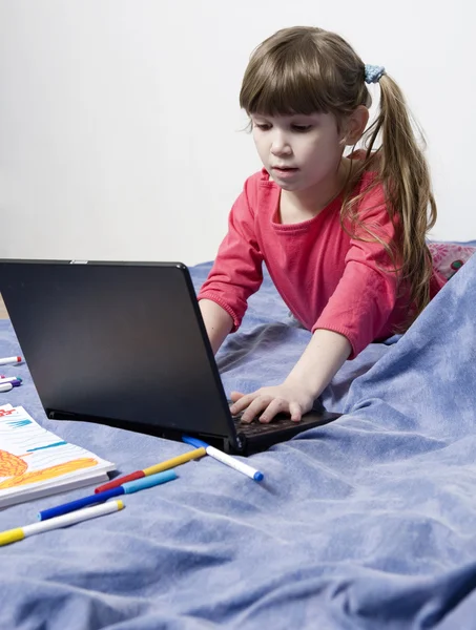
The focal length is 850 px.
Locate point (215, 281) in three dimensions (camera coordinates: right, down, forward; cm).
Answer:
(-4, -6, 150)

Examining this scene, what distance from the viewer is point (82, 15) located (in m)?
3.08

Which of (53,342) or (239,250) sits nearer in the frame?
(53,342)

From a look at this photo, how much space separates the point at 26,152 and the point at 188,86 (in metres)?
0.81

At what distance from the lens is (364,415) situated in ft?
3.47

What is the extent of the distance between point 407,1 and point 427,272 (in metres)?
1.24

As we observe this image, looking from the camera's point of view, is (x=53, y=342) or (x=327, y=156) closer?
(x=53, y=342)

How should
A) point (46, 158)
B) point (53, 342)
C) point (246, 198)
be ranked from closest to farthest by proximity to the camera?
point (53, 342) < point (246, 198) < point (46, 158)

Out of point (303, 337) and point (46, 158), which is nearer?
point (303, 337)

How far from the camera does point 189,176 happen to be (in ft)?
9.87

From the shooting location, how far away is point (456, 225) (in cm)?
239

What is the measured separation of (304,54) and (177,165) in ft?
6.00

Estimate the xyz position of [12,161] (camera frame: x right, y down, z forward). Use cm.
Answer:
(-90, -61, 339)

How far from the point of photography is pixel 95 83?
3113 mm

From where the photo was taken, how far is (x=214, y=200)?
2.97 metres

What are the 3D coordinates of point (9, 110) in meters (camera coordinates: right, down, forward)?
(-0.90, -0.80, 3.34)

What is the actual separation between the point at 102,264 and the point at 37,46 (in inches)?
101

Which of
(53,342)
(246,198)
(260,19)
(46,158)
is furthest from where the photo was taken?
(46,158)

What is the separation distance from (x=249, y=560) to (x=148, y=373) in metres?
0.29

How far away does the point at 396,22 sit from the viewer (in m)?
2.34

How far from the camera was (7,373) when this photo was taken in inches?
54.0

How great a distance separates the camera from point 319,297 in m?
1.47

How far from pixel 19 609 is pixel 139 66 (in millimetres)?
2604
